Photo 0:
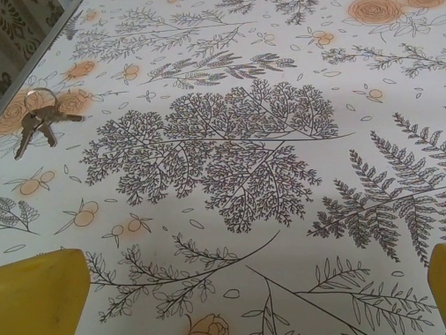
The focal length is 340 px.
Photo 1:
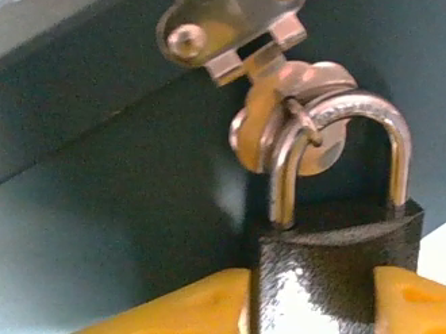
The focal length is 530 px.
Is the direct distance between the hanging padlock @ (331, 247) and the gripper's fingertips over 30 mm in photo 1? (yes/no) no
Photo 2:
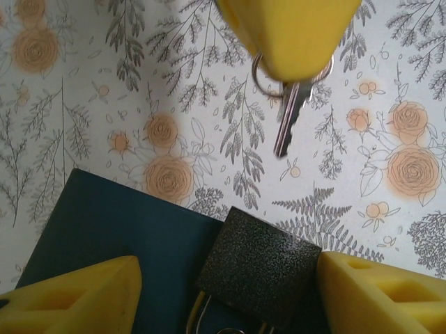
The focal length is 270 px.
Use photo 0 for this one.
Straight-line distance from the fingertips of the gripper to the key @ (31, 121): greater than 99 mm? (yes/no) yes
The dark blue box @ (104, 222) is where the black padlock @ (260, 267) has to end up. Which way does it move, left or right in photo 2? left
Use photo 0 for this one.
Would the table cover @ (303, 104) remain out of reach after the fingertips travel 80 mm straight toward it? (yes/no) yes
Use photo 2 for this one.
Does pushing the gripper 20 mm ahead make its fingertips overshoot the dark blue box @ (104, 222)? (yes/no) yes
